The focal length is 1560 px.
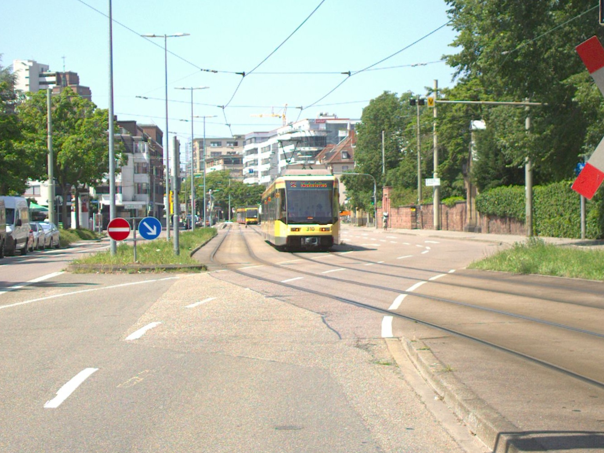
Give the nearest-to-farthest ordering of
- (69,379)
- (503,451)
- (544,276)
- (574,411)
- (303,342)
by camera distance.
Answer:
(503,451)
(574,411)
(69,379)
(303,342)
(544,276)

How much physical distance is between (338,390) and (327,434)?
7.91ft

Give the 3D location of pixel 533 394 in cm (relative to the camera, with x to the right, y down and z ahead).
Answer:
(175, 126, 1189)

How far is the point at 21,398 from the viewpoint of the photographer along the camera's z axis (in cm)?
1252

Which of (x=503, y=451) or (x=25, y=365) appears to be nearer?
(x=503, y=451)

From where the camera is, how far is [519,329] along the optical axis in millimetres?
18535

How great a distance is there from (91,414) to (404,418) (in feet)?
7.74

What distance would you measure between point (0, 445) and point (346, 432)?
2322 millimetres

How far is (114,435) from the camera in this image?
10.6m

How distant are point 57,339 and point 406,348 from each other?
4240 millimetres

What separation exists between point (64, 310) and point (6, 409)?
11787 mm

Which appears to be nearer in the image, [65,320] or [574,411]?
[574,411]

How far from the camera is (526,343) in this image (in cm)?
1642

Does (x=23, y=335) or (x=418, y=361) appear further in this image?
(x=23, y=335)

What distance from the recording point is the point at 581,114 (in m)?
53.8

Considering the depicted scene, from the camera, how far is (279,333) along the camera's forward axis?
61.3ft

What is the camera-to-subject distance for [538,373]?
13371mm

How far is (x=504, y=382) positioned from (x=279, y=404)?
73.7 inches

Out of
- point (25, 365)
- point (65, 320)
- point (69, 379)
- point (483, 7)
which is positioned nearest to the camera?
point (69, 379)

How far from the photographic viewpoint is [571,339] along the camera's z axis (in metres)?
16.9

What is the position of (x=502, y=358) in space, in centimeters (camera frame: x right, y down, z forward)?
(191, 125, 1493)

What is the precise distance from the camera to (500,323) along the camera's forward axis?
1940 cm

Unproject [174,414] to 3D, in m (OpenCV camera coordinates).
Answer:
(-0.94, 1.38, 11.50)
